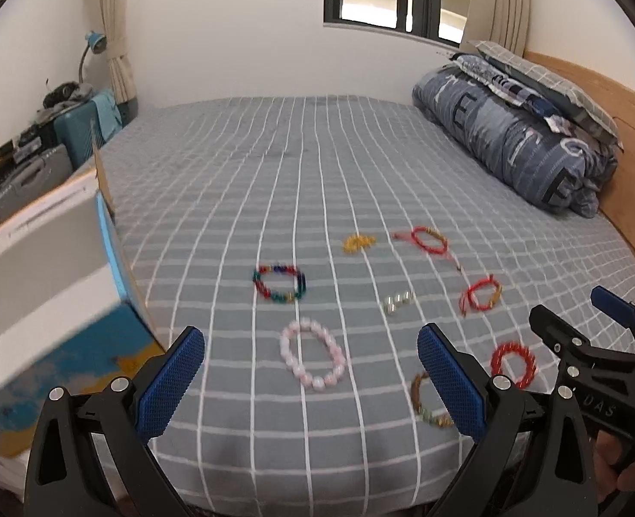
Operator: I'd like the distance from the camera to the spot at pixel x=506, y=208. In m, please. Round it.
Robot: 0.52
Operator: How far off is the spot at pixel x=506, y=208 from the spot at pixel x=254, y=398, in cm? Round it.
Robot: 66
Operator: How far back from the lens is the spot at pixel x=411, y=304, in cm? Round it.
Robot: 31
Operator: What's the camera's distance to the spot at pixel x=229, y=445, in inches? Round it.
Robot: 7
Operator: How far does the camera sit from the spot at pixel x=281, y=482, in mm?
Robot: 163
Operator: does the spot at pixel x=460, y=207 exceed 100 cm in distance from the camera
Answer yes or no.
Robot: no
